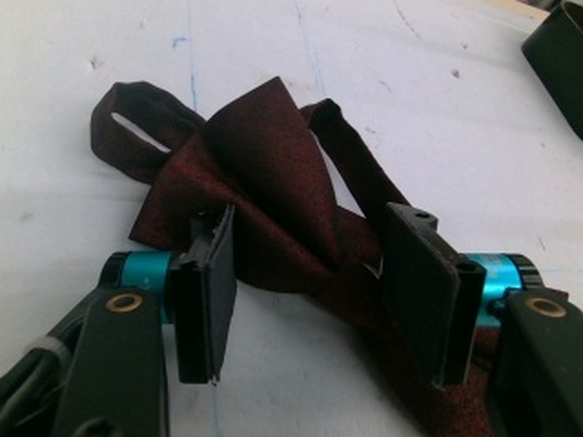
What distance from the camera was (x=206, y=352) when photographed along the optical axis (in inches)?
2.74

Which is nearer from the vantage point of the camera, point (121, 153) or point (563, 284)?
point (121, 153)

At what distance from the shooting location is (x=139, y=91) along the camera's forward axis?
11.0cm

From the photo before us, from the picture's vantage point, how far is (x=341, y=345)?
11.2 centimetres

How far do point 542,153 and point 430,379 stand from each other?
182mm

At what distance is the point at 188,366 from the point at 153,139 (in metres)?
0.07

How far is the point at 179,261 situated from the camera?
71 millimetres

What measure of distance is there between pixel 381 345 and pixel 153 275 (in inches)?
2.44

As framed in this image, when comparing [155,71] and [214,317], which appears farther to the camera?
[155,71]

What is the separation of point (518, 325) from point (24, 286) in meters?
0.10

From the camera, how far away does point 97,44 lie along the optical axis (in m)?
0.13

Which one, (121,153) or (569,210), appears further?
(569,210)

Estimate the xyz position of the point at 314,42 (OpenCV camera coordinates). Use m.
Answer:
(0.010, -0.081, 0.182)

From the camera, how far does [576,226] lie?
19.0cm

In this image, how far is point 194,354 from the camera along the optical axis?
69 millimetres

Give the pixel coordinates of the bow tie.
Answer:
[268,172]

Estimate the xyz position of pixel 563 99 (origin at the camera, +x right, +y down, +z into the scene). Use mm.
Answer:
(162, -71, 243)

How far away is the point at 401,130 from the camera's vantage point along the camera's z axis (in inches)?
6.88
